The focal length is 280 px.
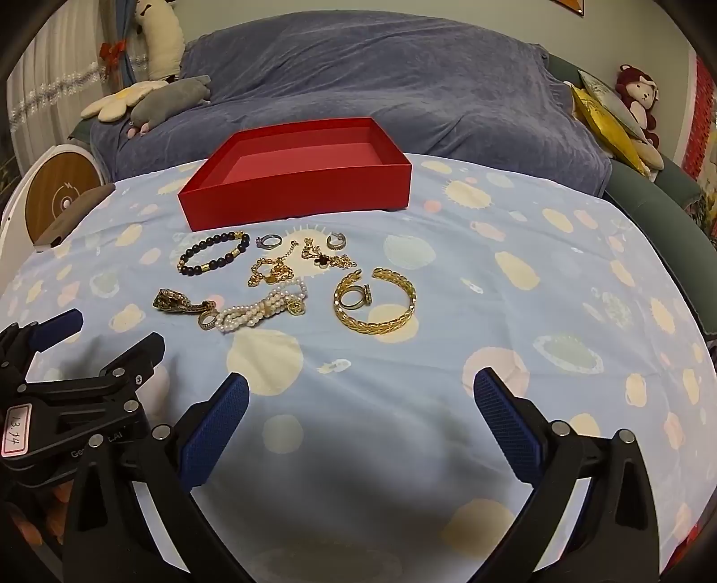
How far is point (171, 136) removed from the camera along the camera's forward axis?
0.74 metres

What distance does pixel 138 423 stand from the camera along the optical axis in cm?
7.3

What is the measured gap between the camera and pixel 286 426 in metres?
0.14

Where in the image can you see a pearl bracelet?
[260,314]

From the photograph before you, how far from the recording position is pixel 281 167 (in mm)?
364

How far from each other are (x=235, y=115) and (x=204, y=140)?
0.459 feet

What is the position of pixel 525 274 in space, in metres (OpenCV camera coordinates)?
(0.154, -0.016, 0.222)

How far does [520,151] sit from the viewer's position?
71.1cm

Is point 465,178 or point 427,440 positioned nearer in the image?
point 427,440

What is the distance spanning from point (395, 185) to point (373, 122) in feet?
0.66

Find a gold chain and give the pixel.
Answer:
[287,265]

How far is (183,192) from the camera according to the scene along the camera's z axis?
0.24 metres

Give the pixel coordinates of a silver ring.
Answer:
[269,241]

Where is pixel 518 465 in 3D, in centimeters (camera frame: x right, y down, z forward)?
(5.1, 5.5, 6.4)

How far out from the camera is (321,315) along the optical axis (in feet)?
0.63

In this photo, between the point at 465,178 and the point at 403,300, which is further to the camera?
the point at 465,178

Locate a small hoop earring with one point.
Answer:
(336, 241)

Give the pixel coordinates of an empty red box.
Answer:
(296, 197)

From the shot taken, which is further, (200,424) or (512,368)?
(512,368)

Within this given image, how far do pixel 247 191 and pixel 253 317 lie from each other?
0.435 ft

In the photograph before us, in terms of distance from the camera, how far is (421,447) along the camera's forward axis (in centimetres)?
12.9

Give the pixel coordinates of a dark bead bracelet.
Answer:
[213, 253]

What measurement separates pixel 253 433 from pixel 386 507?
8.2 cm
